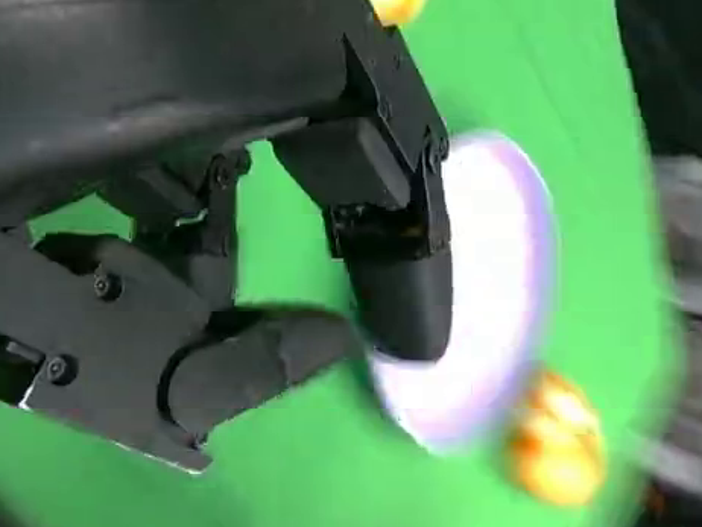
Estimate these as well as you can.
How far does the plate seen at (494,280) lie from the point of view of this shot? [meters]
Somewhere near 0.433 meters.
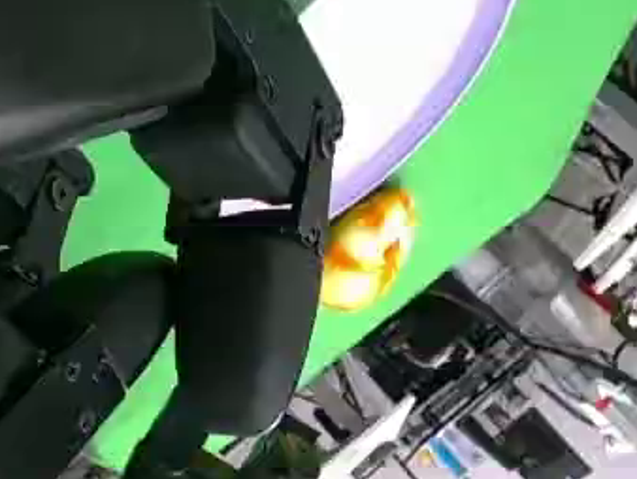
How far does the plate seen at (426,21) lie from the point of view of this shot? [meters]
Somewhere near 0.408 meters.
